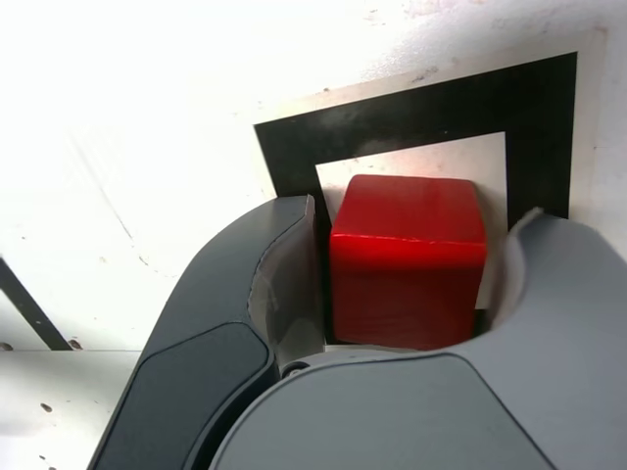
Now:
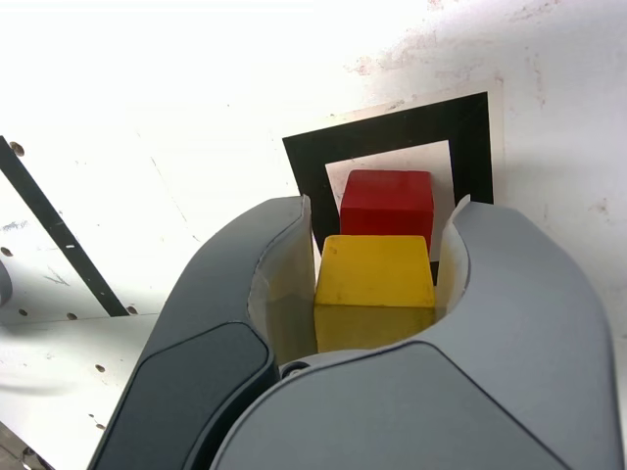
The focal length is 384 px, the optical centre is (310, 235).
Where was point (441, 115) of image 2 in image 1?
[496, 91]
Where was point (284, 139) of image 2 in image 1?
[257, 126]
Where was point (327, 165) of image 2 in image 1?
[319, 167]
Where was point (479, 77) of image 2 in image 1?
[566, 28]
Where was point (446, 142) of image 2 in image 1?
[501, 135]
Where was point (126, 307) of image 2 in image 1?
[68, 341]
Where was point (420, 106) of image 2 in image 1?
[464, 76]
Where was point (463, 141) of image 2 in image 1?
[529, 134]
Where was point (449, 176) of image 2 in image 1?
[502, 190]
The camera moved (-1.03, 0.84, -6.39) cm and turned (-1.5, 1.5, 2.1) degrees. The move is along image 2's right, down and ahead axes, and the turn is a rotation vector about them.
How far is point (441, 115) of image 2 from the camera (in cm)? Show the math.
Match in image 1: (496, 91)
Lens distortion: small
Corrected for the turn = (496, 91) rotated by (1.5, -1.5, -2.1) degrees = (480, 75)
Shift in y = 75 - 115 = -40 px
Pixels from centre = 75 - 235 = -160 px
Depth = (focal length * move down - pixels from centre * move ahead) / shift = (384 * 0.84 - (-160) * (-6.39)) / (-40) = (322.56 - 1022.4) / (-40) = -699.84 / (-40) = 17.5 cm
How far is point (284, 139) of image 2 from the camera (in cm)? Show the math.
Match in image 1: (257, 126)
Lens distortion: small
Corrected for the turn = (257, 126) rotated by (1.5, -1.5, -2.1) degrees = (242, 117)
Shift in x = 242 - 284 = -42 px
Pixels from centre = 242 - 310 = -68 px
Depth = (focal length * move right - pixels from centre * move ahead) / shift = (384 * (-1.03) - (-68) * (-6.39)) / (-42) = (-395.52 - 434.52) / (-42) = -830.04 / (-42) = 19.8 cm
